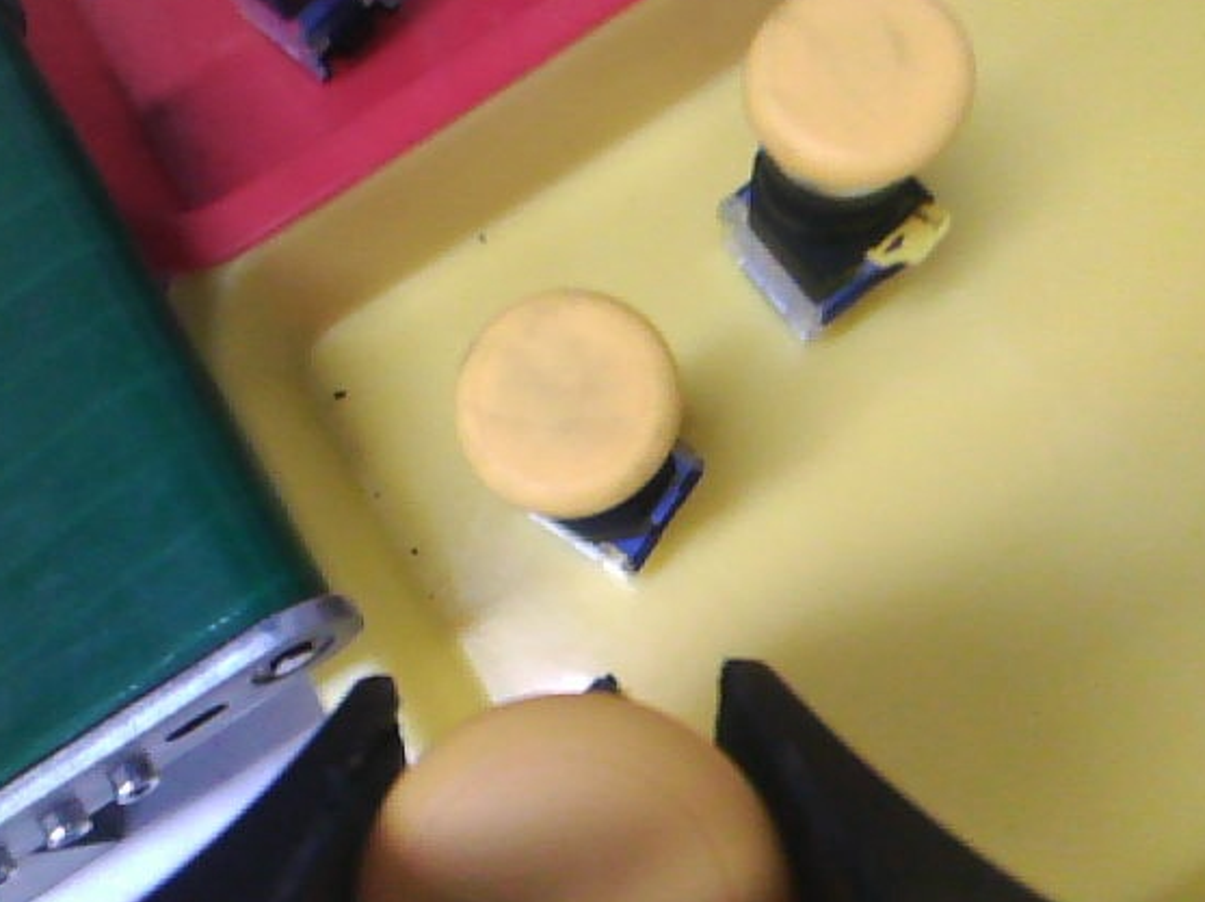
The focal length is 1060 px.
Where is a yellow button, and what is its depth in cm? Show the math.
Position in the image: (570, 409)
Edges: (568, 290), (568, 518)
Apparent span = 518 - 290 = 228 px
Actual span ≈ 3.8 cm
Depth = focal length * actual span / apparent span = 1060 * 3.8 / 228 = 17.7 cm
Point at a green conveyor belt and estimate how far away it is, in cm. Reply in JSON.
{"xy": [74, 535], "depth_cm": 18.8}
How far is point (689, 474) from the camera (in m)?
0.220
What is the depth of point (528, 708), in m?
0.095
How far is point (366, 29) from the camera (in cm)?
27.7
